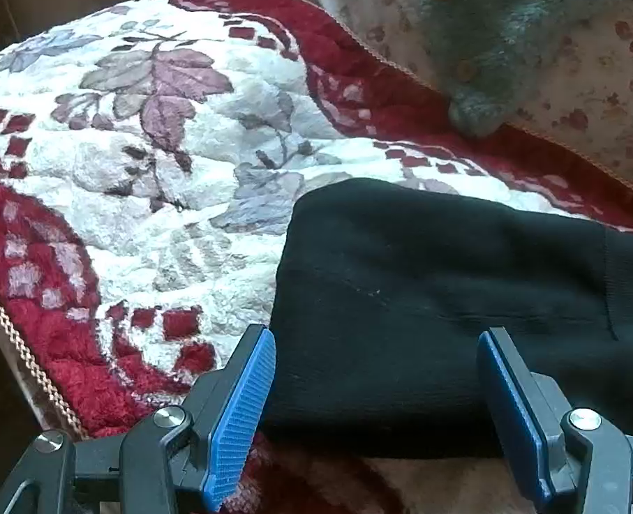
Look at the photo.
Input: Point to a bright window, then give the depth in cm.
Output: I don't see a bright window.
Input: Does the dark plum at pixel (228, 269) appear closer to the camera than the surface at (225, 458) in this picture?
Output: I can't answer that: there isn't a dark plum in the photo.
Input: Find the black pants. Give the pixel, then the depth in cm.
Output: (470, 307), 20.2 cm
